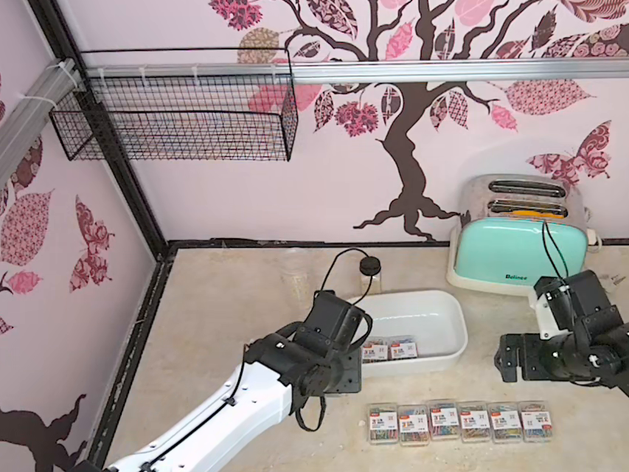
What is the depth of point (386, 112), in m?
1.035
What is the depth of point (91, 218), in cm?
100.5
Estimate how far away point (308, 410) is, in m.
0.974
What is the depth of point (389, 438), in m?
0.918
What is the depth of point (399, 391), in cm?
100.2
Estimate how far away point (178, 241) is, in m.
1.277
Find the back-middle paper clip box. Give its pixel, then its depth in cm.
(506, 418), 93.1 cm
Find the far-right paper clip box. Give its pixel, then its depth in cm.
(443, 417), 93.3 cm
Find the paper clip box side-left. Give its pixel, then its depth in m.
(411, 422), 0.929 m
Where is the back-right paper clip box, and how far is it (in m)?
(475, 417), 0.934 m
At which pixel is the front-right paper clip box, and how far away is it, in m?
(537, 427), 0.923 m
